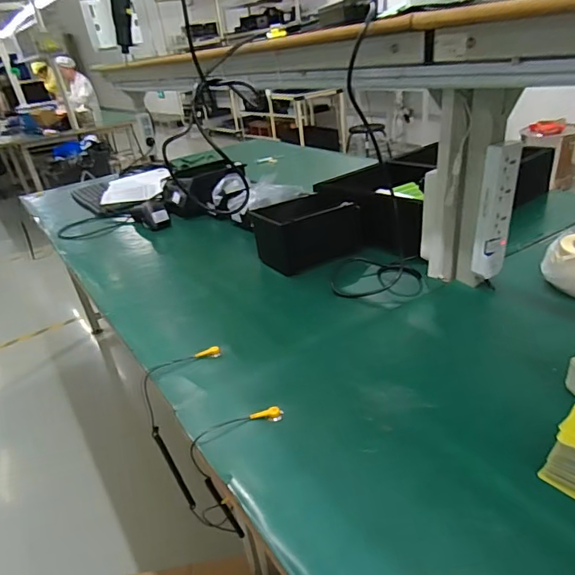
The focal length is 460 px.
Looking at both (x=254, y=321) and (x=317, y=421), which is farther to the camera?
(x=254, y=321)

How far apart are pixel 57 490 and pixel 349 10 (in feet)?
6.071

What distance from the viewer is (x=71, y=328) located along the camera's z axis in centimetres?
238.6

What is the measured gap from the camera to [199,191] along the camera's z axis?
4.850 ft

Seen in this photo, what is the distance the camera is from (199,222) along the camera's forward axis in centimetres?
147.2

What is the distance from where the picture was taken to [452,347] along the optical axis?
70.7 centimetres

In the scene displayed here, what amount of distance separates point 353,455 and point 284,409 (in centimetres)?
12.4

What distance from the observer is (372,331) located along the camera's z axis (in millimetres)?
795

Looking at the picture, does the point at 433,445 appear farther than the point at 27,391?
No

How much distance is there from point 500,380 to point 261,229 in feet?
1.958

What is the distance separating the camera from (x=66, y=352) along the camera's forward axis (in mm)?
2267

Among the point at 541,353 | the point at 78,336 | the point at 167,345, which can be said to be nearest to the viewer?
the point at 541,353

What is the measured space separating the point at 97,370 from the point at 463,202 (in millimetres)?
1787

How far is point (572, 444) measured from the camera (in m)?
0.437

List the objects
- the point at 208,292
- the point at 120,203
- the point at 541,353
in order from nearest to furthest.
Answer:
the point at 541,353 < the point at 208,292 < the point at 120,203

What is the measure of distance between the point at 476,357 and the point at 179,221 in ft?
3.456

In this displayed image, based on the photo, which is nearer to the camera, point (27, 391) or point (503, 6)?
point (503, 6)

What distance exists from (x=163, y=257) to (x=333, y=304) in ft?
2.304

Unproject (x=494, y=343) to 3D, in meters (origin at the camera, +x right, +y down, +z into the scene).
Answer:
(0.324, 0.089, 0.714)

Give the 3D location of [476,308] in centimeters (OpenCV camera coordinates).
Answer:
(32.7, 3.7, 79.8)

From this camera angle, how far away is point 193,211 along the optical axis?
147.4 cm

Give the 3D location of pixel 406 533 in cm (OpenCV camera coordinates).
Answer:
(12.5, 25.8, 45.7)

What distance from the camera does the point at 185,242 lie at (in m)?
1.424
